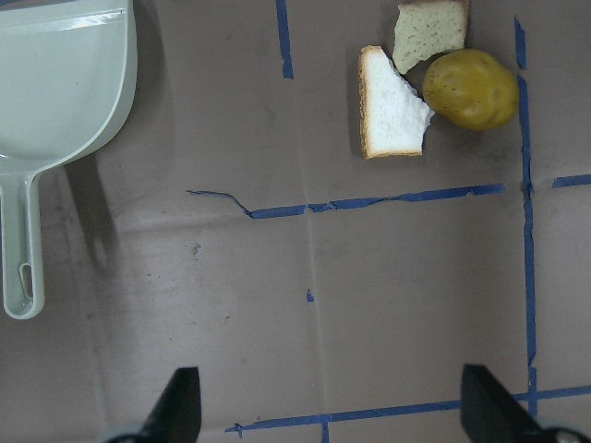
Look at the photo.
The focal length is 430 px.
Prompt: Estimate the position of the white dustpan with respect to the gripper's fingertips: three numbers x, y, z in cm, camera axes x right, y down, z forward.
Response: -24.2, -22.6, 27.1

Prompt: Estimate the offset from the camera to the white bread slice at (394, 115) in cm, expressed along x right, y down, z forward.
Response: 9.7, -10.5, 42.7

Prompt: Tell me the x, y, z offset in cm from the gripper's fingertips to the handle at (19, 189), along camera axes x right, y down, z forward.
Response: -26.4, -8.7, 22.9

